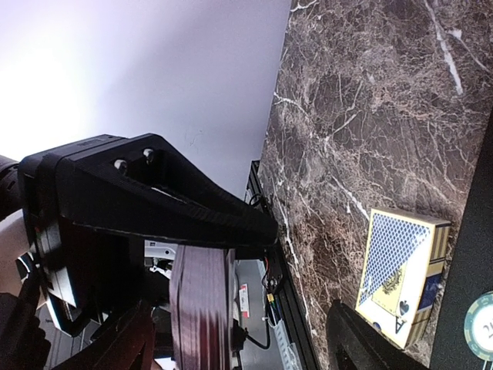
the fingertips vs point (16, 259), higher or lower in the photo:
lower
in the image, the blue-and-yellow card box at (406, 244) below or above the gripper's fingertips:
above
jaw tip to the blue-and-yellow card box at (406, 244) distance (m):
0.12
